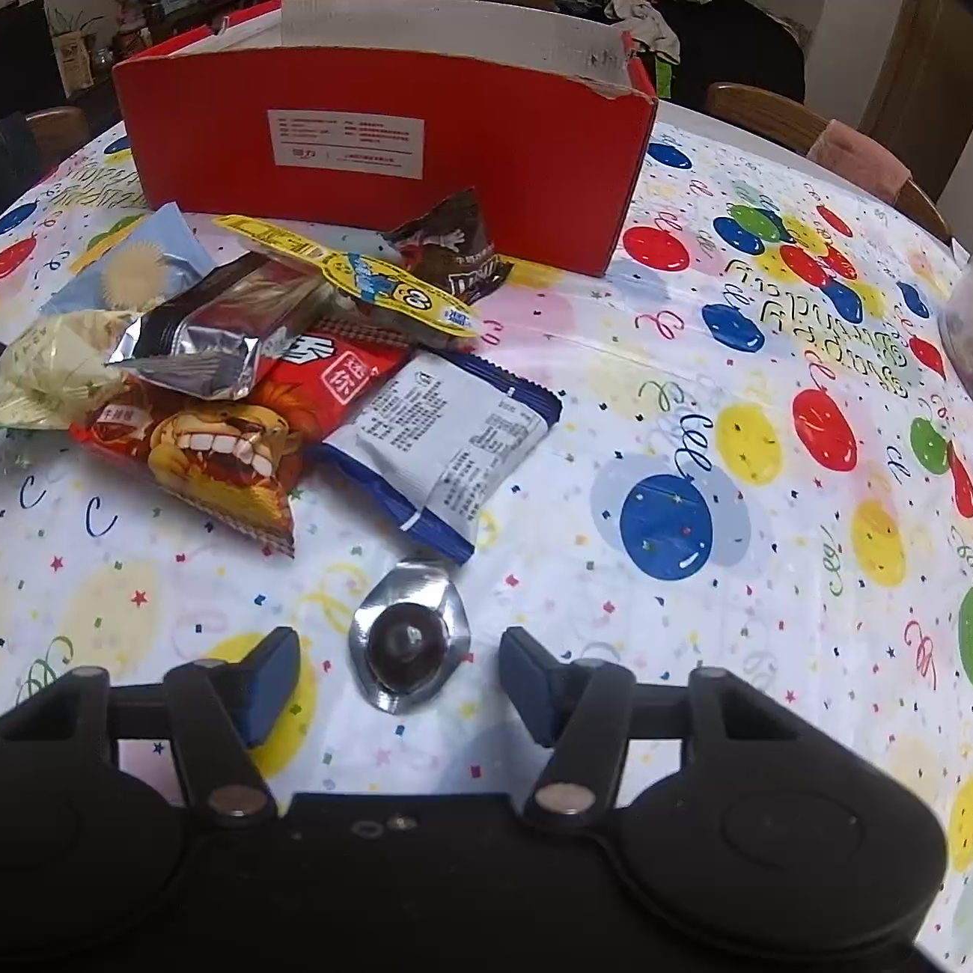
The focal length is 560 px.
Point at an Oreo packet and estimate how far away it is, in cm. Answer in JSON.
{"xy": [442, 434], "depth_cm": 18.9}
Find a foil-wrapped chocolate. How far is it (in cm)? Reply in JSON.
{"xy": [409, 633], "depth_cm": 15.7}
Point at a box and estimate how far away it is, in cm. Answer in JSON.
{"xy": [350, 113], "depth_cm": 21.3}
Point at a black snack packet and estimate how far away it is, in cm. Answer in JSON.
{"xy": [446, 248], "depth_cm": 22.2}
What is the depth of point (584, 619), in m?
0.175
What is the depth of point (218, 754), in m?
0.065
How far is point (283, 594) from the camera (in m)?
0.177
